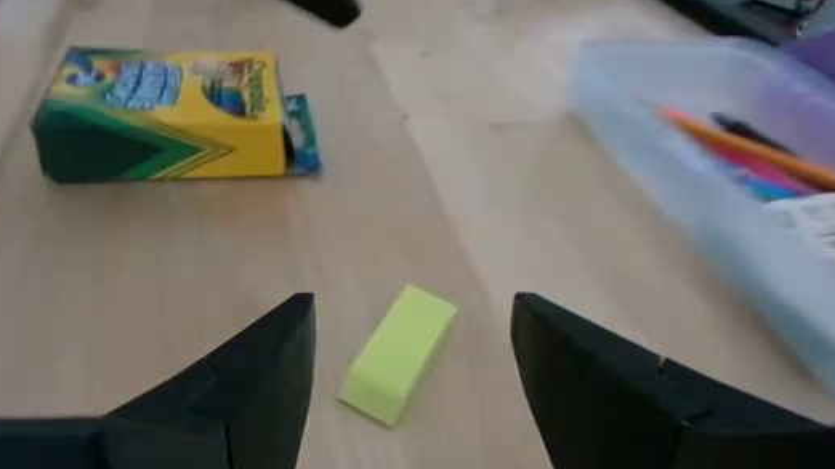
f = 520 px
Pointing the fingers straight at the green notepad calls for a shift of 0.3 centimetres to the left and 4.4 centimetres down.
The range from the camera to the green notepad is 16.1 centimetres.
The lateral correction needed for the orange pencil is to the right.
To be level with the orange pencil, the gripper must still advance 14.5 centimetres.
